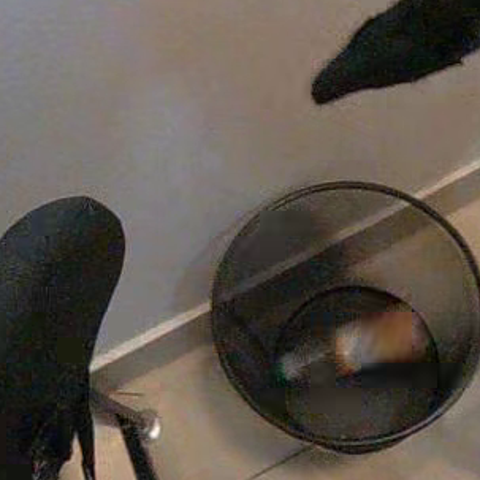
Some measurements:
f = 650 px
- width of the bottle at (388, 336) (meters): 0.060
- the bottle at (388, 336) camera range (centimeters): 83.8
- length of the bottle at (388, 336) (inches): 7.7
